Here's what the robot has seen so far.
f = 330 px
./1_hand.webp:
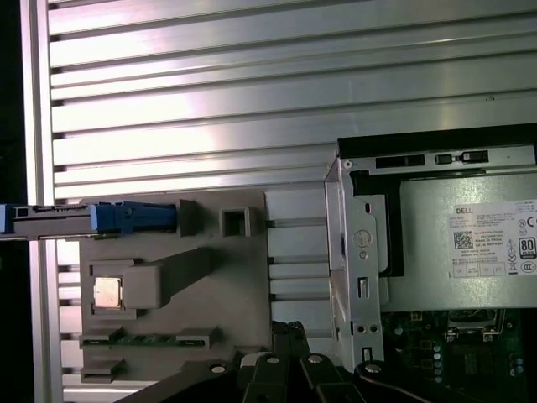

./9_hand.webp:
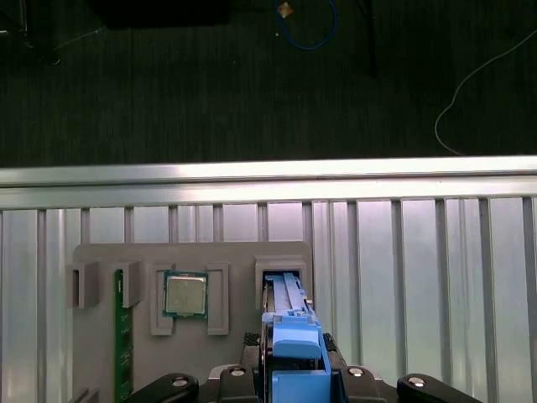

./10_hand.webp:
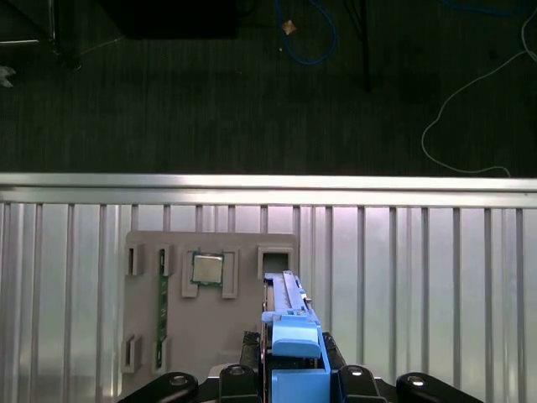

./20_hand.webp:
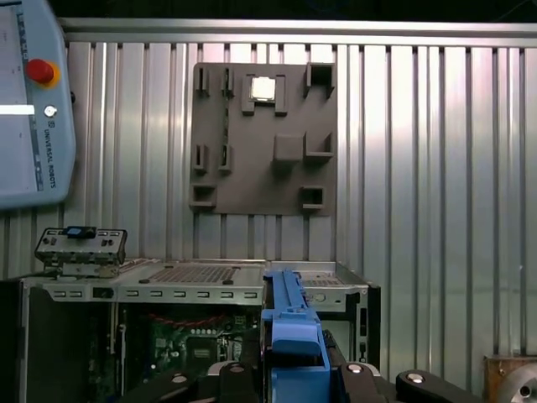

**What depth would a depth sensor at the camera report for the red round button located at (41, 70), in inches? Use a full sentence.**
Relative to the camera, the red round button located at (41, 70) sits at a depth of 16.8 in.

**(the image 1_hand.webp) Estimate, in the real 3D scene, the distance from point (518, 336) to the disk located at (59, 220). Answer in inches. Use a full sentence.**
As the crow flies, point (518, 336) to the disk located at (59, 220) is 15.9 in.

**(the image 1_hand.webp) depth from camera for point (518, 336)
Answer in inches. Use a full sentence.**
The camera sees point (518, 336) at a depth of 12.3 in.

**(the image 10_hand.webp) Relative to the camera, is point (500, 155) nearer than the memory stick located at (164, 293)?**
no

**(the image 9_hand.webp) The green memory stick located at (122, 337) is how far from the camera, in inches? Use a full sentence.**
The camera is separated from the green memory stick located at (122, 337) by 10.4 in.

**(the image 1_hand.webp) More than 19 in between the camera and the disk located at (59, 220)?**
no

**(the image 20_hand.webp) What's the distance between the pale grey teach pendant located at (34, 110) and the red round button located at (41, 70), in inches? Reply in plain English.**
Straight-line distance, the pale grey teach pendant located at (34, 110) to the red round button located at (41, 70): 2.1 in.

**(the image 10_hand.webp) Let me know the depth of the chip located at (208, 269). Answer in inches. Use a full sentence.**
The chip located at (208, 269) appears at a camera distance of 15.1 in.

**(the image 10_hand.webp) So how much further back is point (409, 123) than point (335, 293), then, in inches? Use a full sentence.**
The offset in depth of point (409, 123) relative to point (335, 293) is 33.4 in.

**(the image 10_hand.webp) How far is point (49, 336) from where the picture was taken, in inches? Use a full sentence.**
Point (49, 336) is at a depth of 15.6 in.

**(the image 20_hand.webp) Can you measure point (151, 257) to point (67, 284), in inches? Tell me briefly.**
Straight-line distance, point (151, 257) to point (67, 284): 6.7 in.

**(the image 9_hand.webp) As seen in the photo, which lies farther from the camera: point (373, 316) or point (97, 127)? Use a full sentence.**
Comparing point (373, 316) with point (97, 127), the object at greater depth is point (97, 127).

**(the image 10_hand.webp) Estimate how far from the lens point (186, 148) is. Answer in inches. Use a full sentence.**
Relative to the camera, point (186, 148) sits at a depth of 48.3 in.

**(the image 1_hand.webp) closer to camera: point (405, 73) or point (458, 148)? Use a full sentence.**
Comparing point (405, 73) with point (458, 148), the nearer to the camera is point (458, 148).

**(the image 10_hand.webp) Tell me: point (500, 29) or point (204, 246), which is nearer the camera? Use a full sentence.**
Of the two, point (500, 29) and point (204, 246), the one nearest the camera is point (204, 246).

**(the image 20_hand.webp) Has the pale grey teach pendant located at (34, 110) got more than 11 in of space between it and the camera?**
yes

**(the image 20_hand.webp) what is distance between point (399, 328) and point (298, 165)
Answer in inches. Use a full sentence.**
As the crow flies, point (399, 328) to point (298, 165) is 10.9 in.

